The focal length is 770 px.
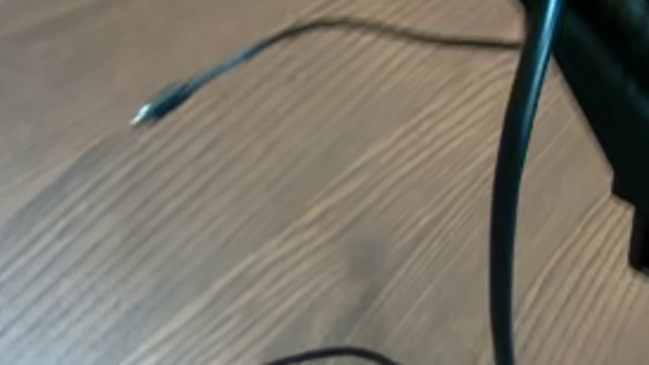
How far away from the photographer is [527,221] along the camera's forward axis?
2.041 ft

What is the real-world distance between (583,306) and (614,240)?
0.083 m

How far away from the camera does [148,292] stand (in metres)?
0.493

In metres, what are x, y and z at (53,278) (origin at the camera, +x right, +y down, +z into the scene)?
(-0.155, 0.057, 0.480)

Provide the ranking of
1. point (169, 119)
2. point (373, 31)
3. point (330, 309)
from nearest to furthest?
1. point (330, 309)
2. point (169, 119)
3. point (373, 31)

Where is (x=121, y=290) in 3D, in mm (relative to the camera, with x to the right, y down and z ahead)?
(-119, 66, 488)

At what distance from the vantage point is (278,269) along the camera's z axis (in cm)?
52.9

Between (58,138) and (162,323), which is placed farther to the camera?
(58,138)

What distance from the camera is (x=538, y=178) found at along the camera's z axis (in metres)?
0.651

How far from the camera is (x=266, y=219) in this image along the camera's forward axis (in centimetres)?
54.5

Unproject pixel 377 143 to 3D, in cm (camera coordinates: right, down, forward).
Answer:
(4.4, -3.0, 61.3)

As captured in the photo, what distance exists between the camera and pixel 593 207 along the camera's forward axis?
2.150 feet

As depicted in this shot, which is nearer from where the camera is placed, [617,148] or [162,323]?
[617,148]

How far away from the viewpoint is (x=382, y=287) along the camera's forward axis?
546 millimetres

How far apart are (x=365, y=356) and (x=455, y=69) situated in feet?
0.951

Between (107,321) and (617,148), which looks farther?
(107,321)

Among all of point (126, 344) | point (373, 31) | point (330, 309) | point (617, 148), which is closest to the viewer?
point (617, 148)

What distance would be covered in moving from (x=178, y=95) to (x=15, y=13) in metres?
0.117

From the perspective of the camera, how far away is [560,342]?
570 millimetres

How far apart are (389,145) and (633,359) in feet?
0.860

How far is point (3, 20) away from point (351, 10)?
10.40 inches

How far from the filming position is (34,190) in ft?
1.657

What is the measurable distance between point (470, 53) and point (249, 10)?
7.87 inches
